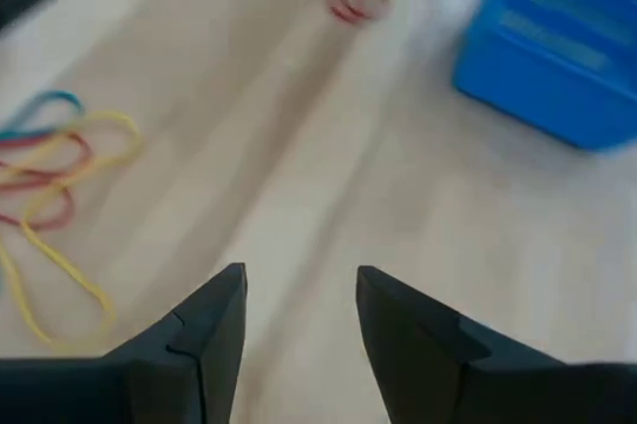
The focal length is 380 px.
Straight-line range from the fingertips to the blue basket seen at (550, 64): 0.240 metres.
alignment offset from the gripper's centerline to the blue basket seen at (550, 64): Right 0.168 metres / up 0.060 metres.
